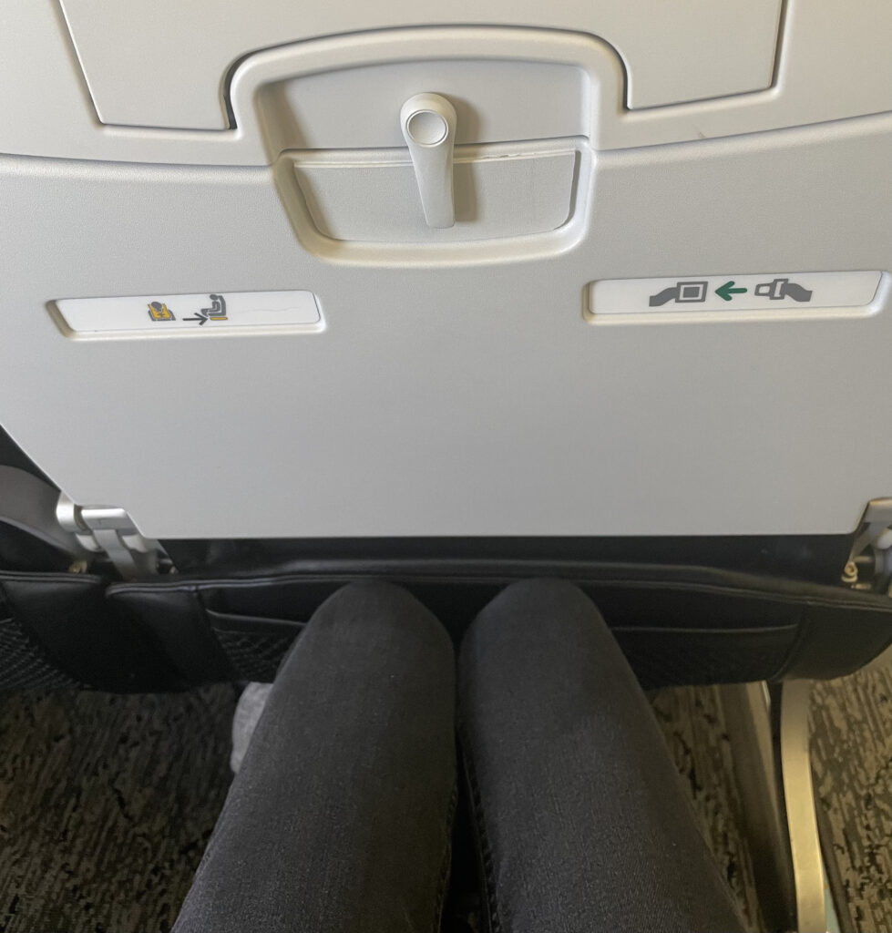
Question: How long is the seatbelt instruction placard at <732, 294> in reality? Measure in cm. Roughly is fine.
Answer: close to 12cm

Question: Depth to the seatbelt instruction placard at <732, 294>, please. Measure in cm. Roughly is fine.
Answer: Maybe 52cm.

